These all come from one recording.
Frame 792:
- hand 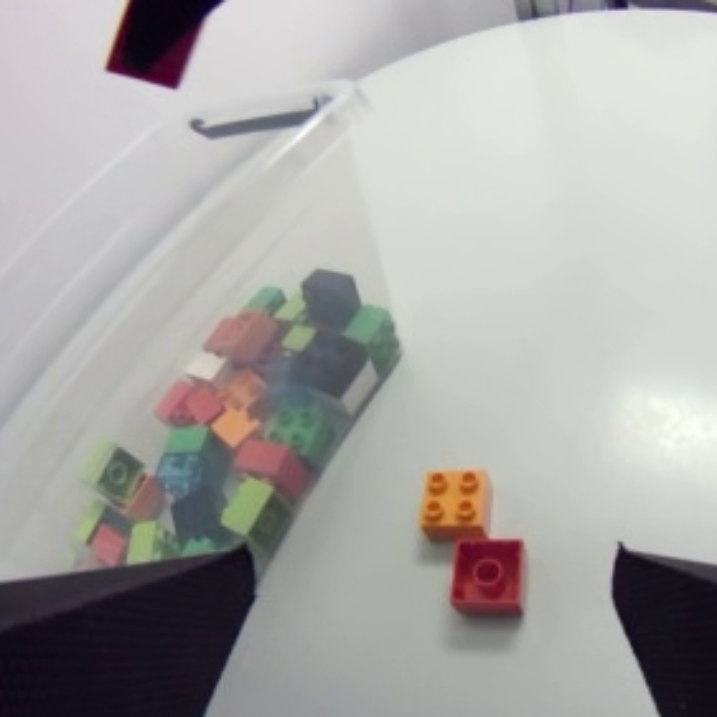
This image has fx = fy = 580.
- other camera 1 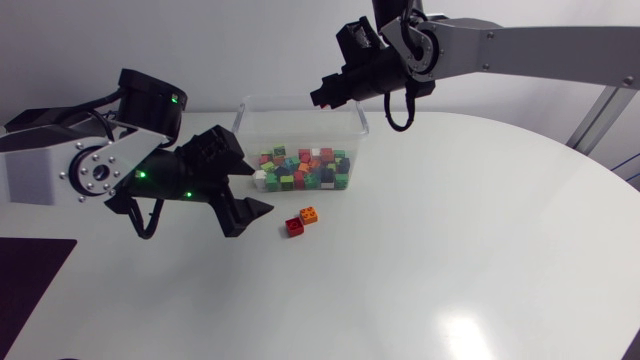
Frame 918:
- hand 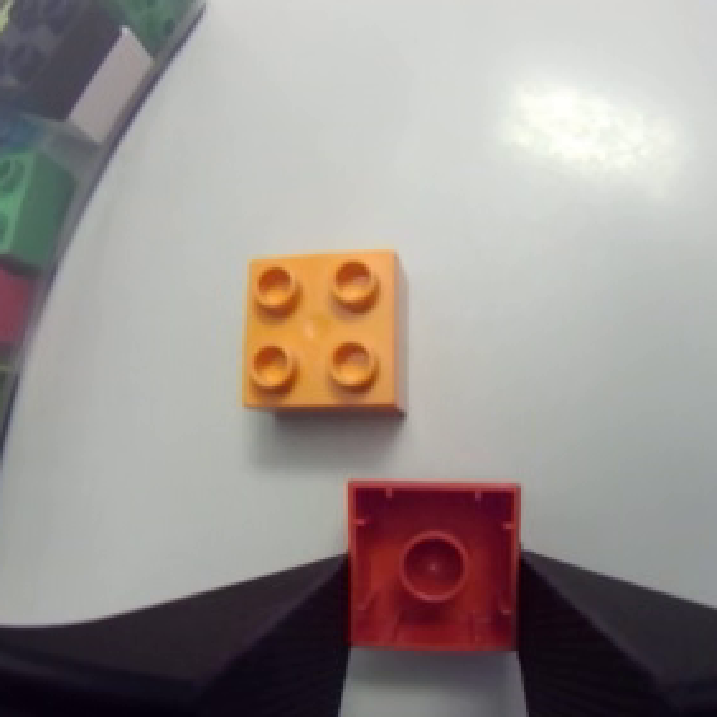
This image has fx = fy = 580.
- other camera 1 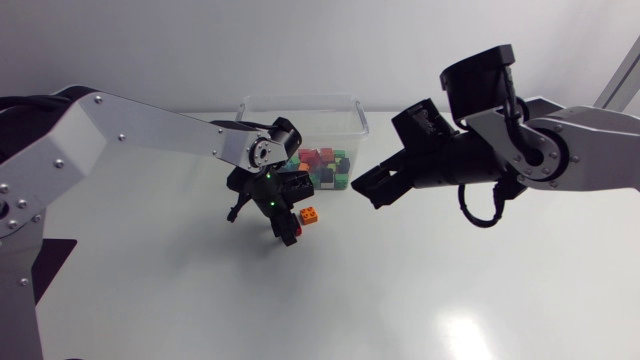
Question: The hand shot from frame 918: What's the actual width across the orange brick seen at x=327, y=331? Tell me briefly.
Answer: Probably around 0.032 m.

